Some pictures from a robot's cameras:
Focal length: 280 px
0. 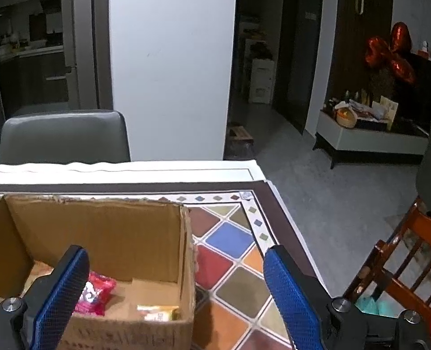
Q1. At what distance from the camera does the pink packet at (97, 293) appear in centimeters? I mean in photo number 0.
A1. approx. 30.2 cm

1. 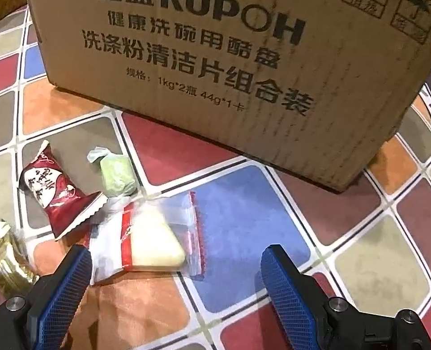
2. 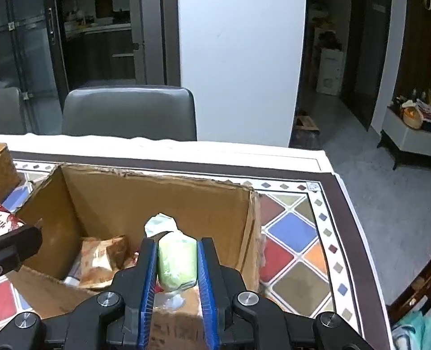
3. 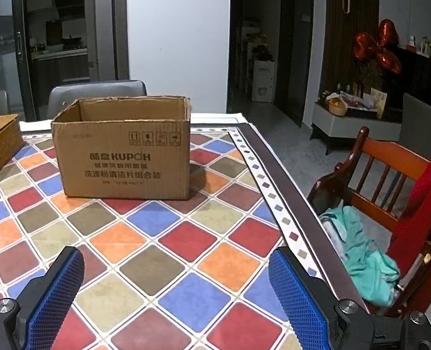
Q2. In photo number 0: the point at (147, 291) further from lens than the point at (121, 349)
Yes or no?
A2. yes

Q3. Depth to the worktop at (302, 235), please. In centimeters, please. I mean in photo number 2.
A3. approx. 42.7 cm

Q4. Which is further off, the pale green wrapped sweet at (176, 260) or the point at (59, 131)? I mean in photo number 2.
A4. the point at (59, 131)

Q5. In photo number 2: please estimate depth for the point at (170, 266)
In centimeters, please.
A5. approx. 10.8 cm

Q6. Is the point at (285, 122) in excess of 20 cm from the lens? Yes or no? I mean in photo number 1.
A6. no

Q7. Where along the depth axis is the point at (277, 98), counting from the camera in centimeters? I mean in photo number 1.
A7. approx. 13.0 cm

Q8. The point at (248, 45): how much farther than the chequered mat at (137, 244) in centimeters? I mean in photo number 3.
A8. approx. 324.8 cm

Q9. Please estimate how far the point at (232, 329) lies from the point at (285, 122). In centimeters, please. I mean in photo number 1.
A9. approx. 10.7 cm

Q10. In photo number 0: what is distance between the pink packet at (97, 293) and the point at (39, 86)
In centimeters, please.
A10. approx. 350.6 cm

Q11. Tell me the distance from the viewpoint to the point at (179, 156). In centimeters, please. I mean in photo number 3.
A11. approx. 44.2 cm

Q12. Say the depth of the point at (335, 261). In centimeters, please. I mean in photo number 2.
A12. approx. 37.9 cm

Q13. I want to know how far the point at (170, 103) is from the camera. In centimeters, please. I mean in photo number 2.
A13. approx. 66.3 cm

